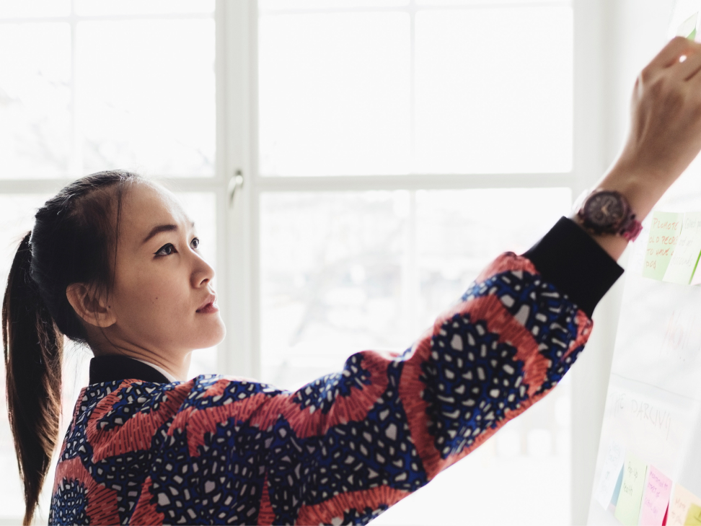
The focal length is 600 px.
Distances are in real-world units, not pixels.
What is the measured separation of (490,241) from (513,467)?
59 cm

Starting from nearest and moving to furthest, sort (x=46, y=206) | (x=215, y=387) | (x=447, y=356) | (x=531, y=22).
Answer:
(x=447, y=356) < (x=215, y=387) < (x=46, y=206) < (x=531, y=22)

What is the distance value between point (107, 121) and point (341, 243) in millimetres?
709

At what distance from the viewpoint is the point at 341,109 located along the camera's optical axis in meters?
1.57

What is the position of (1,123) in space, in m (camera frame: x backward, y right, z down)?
(-1.65, -0.96, -0.38)

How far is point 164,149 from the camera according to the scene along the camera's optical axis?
1.60 m

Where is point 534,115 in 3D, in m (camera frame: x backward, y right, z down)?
(-1.52, 0.47, -0.37)

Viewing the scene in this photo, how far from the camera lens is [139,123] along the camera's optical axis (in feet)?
5.27

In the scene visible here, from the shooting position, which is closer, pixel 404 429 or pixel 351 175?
pixel 404 429

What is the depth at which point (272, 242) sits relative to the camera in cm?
158

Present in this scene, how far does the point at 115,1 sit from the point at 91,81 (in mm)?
221

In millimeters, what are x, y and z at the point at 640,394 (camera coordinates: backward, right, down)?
(-920, 445, 202)

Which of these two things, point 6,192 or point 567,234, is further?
point 6,192

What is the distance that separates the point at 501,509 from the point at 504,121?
0.99m

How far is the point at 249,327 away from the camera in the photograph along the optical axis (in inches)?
61.6

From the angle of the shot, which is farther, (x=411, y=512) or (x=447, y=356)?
(x=411, y=512)

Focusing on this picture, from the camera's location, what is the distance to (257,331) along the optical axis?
5.15 ft

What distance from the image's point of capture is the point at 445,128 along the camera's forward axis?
1540 millimetres

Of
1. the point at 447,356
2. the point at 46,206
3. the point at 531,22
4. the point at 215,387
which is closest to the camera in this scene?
the point at 447,356

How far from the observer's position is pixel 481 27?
1.53 m

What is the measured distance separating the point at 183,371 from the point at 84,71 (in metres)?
1.10

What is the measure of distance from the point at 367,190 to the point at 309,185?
0.15 metres

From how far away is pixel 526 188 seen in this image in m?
1.49
